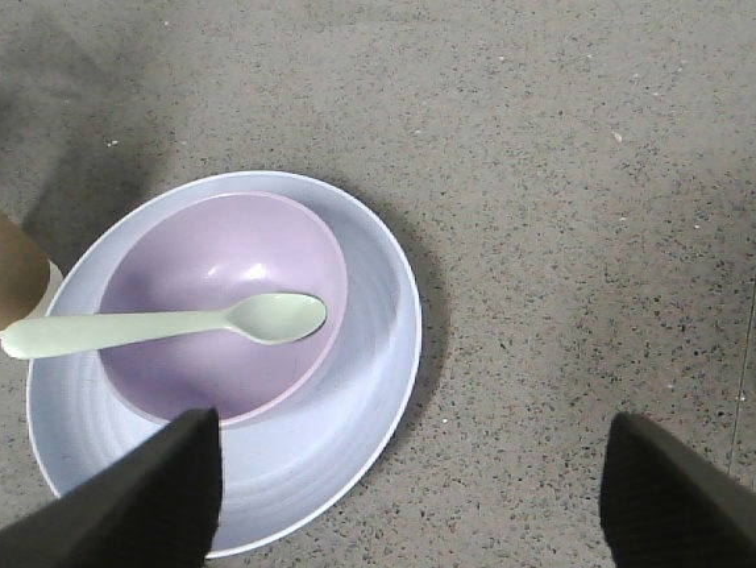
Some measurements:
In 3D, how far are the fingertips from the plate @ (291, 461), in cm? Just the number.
24.2

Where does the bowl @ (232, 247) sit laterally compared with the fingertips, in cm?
11.3 to the left

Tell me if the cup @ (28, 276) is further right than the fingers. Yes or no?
No.

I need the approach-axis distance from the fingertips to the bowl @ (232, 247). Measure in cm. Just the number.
28.6

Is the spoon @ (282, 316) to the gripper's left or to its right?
left

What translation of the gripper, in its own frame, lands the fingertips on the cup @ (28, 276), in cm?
23.8 to the left, then 6.3 down, then 28.3 forward

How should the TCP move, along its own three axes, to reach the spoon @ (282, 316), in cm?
7.7 to the left, then 7.6 down, then 24.7 forward

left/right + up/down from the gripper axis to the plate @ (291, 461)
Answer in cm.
6.6 to the left, then 13.5 down

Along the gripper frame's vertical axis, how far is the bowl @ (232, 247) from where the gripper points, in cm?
4.6 down

